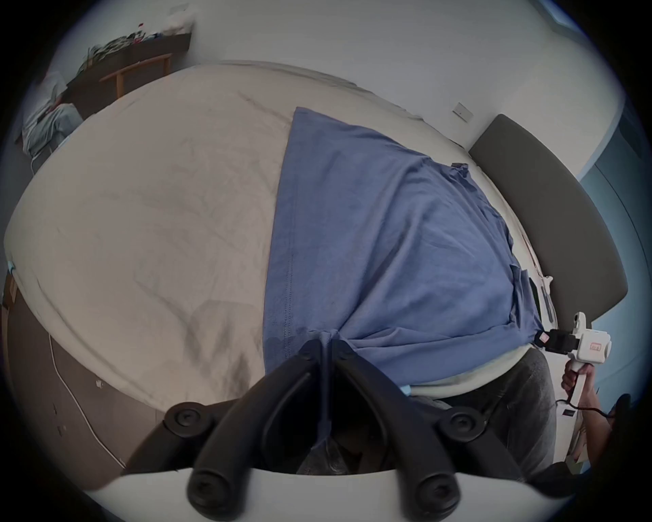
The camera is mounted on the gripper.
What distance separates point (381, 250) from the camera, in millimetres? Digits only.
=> 196
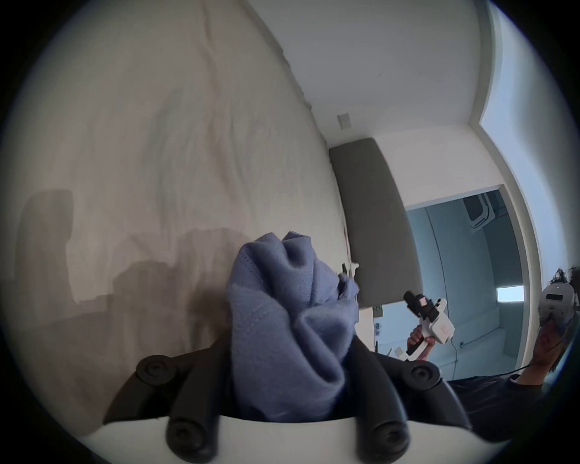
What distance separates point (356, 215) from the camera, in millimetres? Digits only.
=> 1275
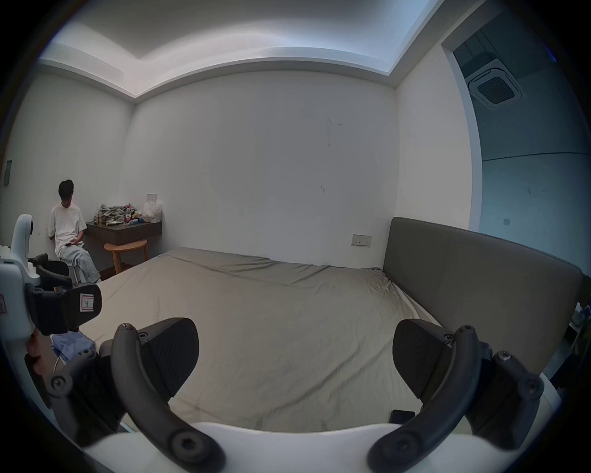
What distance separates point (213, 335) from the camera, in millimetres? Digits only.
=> 562
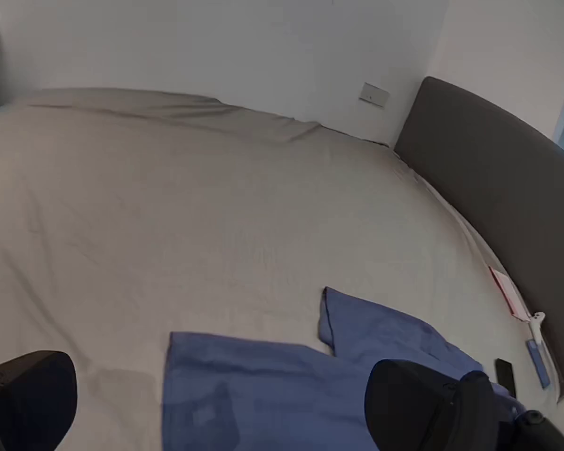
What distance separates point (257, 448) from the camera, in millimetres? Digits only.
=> 209
